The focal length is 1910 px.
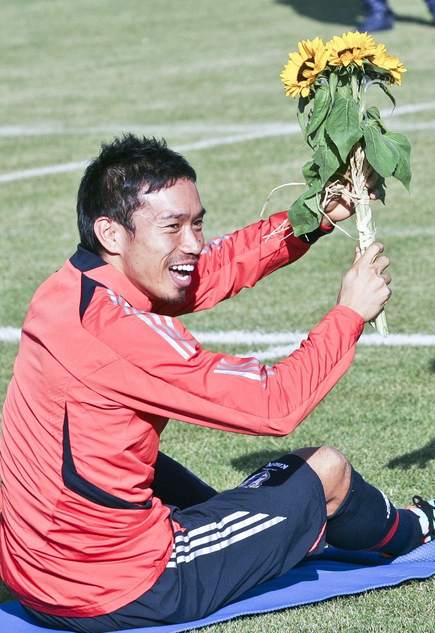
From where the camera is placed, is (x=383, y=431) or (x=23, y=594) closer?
(x=23, y=594)

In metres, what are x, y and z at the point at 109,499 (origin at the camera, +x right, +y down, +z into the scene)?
(-0.33, 0.56, 5.81)

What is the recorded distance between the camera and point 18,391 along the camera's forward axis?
20.1ft

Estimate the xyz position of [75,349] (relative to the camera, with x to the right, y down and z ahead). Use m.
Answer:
(-0.42, 0.10, 5.71)

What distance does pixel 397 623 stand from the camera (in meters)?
6.37

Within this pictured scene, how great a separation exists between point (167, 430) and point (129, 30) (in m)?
27.9

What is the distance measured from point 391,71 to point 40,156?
15485 millimetres

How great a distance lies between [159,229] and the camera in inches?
240

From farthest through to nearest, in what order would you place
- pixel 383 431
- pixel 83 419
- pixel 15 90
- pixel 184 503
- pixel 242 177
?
pixel 15 90 → pixel 242 177 → pixel 383 431 → pixel 184 503 → pixel 83 419

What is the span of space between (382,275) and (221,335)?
6.02 meters

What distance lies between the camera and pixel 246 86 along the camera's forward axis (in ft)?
90.1

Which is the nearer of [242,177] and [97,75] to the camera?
[242,177]

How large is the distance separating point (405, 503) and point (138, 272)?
2441 millimetres

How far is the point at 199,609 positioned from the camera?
6.15 meters

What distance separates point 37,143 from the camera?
23.0 meters

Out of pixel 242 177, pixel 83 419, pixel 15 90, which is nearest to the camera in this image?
pixel 83 419

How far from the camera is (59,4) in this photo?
142ft

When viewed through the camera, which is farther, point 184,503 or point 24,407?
point 184,503

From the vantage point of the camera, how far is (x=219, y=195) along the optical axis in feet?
60.4

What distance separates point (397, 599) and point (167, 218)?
1.61 meters

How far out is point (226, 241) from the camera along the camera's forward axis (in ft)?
25.2

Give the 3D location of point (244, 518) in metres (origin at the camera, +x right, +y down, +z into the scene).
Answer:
(0.09, 0.65, 6.17)

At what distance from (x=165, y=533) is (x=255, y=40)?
93.9 ft
